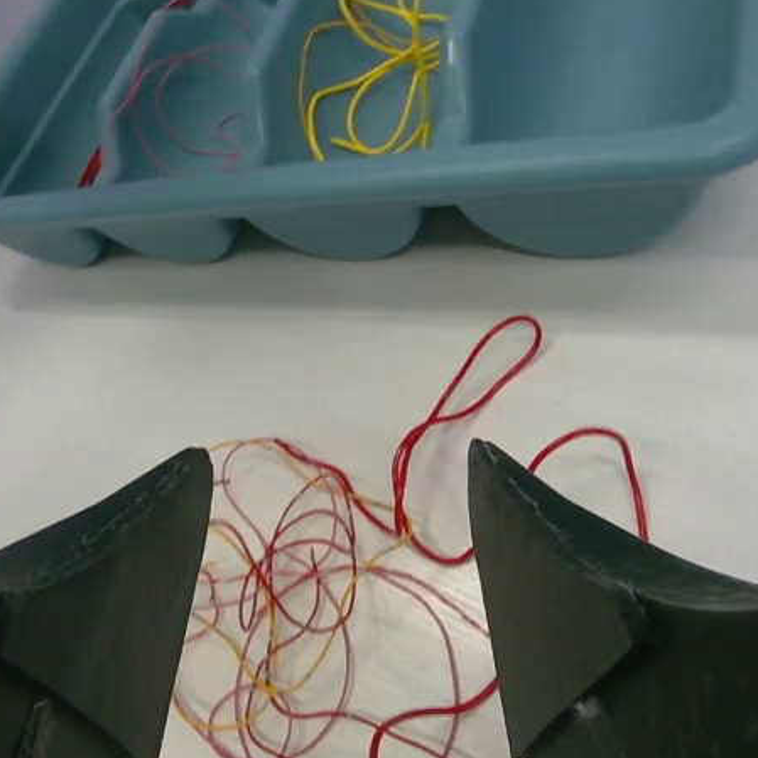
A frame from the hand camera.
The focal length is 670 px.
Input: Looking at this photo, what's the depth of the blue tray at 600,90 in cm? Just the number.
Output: 34.0
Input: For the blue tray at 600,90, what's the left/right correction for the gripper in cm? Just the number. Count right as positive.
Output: +12.9
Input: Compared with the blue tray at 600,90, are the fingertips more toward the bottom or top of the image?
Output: bottom
